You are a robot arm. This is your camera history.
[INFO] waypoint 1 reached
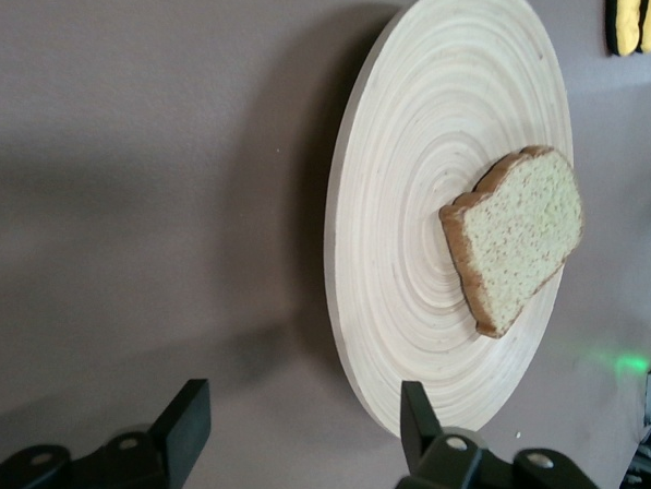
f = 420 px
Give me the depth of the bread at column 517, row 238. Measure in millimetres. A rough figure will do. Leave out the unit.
332
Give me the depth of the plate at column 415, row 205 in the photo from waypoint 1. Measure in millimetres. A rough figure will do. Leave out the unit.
282
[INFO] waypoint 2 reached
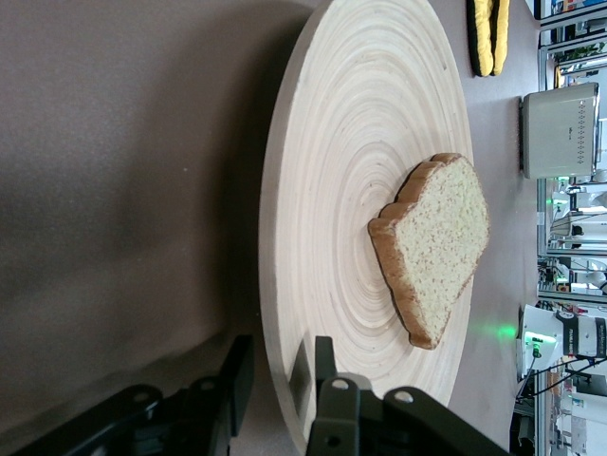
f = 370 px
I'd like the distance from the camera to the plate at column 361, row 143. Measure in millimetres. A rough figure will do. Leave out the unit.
231
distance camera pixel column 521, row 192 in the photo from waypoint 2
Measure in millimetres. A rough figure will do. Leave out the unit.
1130
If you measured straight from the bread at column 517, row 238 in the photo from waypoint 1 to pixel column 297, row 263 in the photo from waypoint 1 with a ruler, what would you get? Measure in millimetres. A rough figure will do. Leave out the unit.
195
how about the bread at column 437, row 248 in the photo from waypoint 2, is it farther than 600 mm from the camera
No.
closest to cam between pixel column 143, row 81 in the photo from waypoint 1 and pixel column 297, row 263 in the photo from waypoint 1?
pixel column 143, row 81 in the photo from waypoint 1
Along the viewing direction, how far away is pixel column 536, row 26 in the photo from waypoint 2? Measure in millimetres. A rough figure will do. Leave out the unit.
1428
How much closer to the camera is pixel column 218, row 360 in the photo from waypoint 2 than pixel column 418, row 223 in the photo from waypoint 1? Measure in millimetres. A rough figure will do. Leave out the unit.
127
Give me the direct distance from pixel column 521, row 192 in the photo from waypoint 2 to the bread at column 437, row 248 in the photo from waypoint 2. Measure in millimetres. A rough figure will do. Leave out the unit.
1022
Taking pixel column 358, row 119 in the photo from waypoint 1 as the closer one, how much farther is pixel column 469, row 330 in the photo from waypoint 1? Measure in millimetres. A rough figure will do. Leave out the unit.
140
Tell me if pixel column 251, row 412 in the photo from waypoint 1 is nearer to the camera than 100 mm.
No.
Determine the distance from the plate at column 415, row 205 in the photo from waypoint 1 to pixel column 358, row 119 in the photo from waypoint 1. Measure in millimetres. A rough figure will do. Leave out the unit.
104
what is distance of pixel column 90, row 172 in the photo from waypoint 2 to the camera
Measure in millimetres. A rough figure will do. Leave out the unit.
116
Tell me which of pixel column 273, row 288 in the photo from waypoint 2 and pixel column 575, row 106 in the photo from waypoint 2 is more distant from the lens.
pixel column 575, row 106 in the photo from waypoint 2
